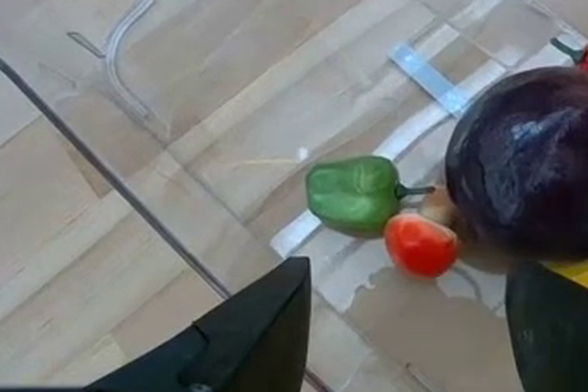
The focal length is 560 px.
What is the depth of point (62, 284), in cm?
22.1
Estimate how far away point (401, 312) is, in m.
0.209
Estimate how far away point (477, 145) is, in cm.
17.3
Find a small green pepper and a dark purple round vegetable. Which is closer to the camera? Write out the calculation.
Small green pepper: pixel (355, 195), depth ≈ 19.9 cm
Dark purple round vegetable: pixel (554, 164), depth ≈ 16.4 cm
Depths: 16.4 < 19.9
Closer: dark purple round vegetable
